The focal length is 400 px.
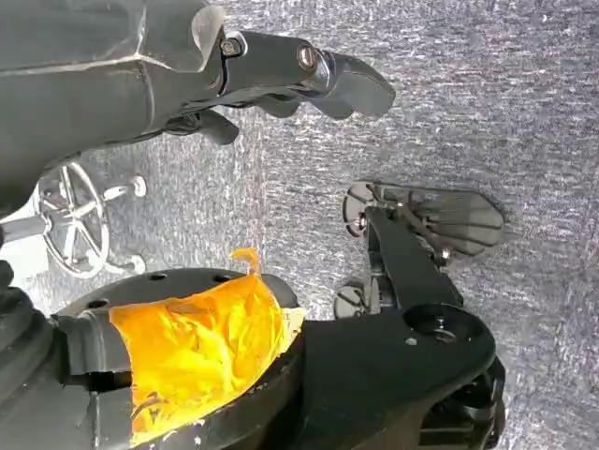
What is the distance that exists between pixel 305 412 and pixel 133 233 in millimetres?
882

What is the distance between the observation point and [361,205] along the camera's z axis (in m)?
0.629

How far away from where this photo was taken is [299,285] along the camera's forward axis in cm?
75.2

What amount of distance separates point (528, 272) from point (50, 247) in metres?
1.043

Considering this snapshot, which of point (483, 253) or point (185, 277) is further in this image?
point (483, 253)

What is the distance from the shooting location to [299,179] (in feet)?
2.257

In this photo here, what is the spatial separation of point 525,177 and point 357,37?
29.8cm

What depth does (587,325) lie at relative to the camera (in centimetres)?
53.0

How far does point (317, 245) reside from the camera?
0.708 m

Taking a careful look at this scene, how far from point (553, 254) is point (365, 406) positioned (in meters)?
0.467

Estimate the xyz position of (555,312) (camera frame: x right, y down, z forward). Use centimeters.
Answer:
(34.6, 11.9, 54.5)

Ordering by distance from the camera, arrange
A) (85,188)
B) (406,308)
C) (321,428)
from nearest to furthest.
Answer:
(321,428), (406,308), (85,188)

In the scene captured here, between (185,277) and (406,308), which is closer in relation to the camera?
(185,277)

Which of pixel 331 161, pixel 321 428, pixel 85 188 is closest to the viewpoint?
pixel 321 428

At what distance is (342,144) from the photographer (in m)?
0.631

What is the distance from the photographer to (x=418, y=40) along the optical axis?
21.10 inches

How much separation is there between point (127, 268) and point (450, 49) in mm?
854

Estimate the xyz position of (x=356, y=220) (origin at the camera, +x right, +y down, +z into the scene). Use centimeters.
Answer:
(8.1, -0.6, 57.8)

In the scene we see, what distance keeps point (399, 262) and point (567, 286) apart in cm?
32.6

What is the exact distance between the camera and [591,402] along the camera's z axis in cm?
55.5

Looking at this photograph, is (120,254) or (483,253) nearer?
(483,253)

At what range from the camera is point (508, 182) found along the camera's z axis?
527mm

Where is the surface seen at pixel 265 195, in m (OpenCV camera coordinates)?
(-0.063, -0.054, 0.735)
